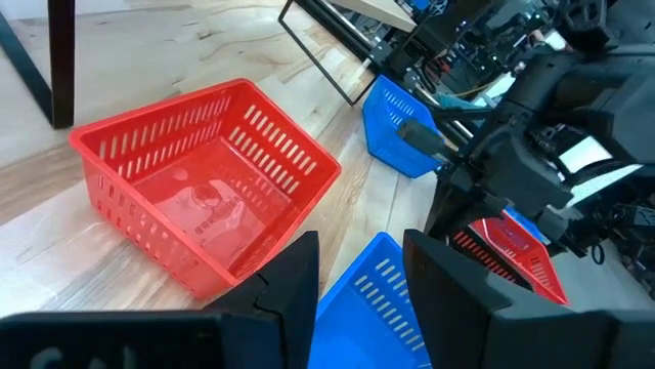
How much more forward travel do the fingers need to be level with the red basket at (210,174), in mm? -> 162
The blue basket at (366,332) right of the gripper? -> yep
How far ahead, along the approach direction, is the blue basket at (366,332) from the gripper fingers, in mm? -> 115
Does the red basket at (210,174) appear on the left or right relative to the tool tip? -> left
From what the wrist cam shows, up or down to be dead-on the blue basket at (366,332)? -> down
